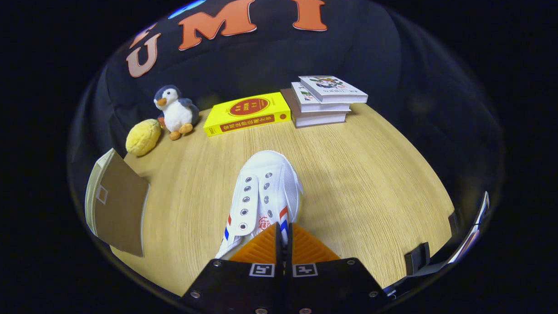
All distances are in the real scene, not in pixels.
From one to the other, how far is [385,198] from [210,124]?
1.619 feet

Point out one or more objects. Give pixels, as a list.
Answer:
- white canvas lace-up shoe [263,194]

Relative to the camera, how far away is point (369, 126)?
39.0cm

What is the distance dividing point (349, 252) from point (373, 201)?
11.7 centimetres

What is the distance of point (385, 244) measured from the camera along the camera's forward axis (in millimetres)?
155

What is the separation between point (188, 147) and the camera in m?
0.400

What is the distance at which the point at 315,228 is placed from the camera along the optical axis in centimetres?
20.7

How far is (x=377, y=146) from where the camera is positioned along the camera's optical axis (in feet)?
1.067

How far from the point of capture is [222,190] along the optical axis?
282 mm

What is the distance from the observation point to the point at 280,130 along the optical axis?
0.409 metres

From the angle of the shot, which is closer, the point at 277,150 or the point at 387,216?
the point at 387,216

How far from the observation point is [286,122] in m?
0.435

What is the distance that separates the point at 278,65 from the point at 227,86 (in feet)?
0.841

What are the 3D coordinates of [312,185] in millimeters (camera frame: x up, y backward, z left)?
(-61, -270, -62)

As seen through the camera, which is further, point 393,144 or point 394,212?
point 393,144

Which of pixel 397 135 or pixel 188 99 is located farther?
pixel 188 99

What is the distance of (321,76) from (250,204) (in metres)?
0.585

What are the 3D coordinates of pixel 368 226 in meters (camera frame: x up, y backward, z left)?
(-0.131, -0.190, -0.148)
